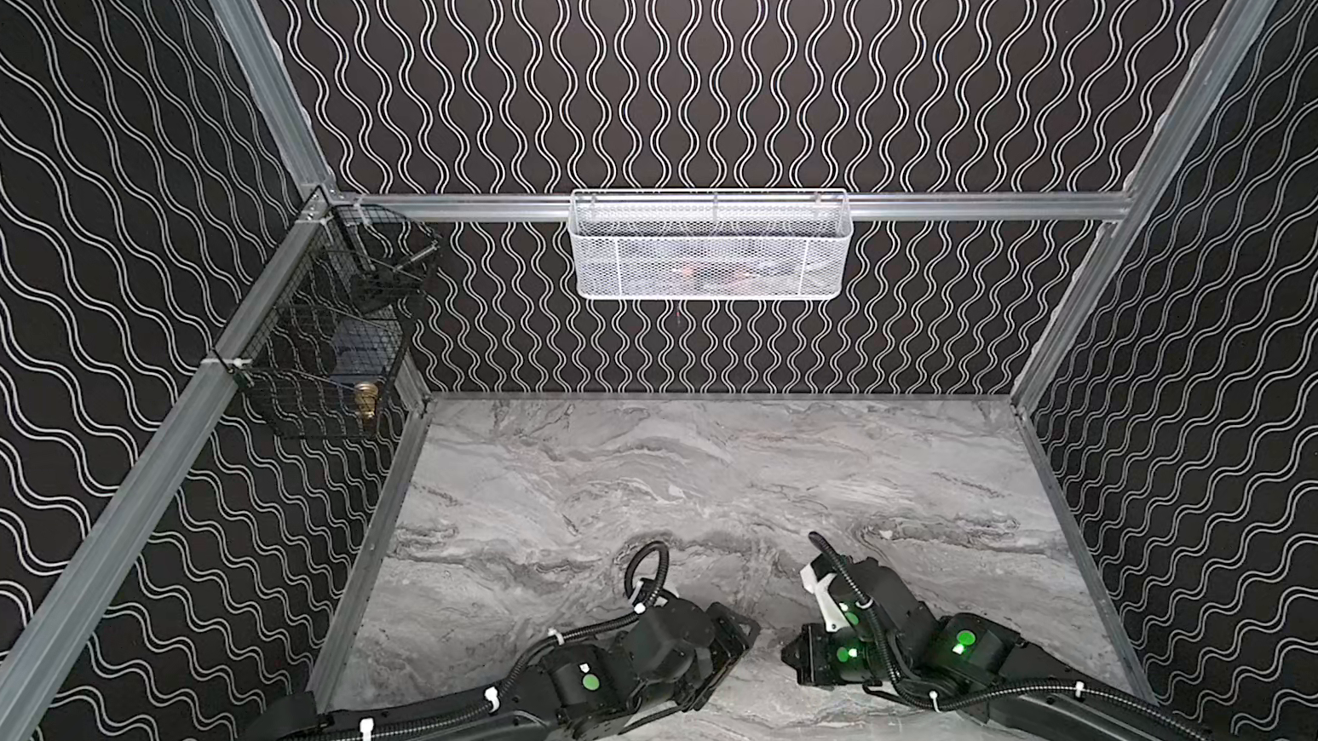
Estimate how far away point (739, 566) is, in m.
0.997
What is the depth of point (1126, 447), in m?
0.969
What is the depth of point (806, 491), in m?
1.092
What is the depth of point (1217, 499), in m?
0.798
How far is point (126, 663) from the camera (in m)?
0.620
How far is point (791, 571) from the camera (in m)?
0.990
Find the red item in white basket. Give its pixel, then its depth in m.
(688, 271), 0.973 m
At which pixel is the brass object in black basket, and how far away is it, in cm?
(362, 397), 82.8 cm
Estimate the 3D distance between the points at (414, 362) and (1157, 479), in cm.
123.8
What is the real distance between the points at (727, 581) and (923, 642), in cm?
41.0
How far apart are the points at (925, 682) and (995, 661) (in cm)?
6.3
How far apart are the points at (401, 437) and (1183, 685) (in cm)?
132.2
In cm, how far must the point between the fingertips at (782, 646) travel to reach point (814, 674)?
11.1
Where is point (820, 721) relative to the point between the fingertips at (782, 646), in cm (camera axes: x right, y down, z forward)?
6.1, 11.9, 6.3
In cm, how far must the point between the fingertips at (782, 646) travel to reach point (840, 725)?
16.1
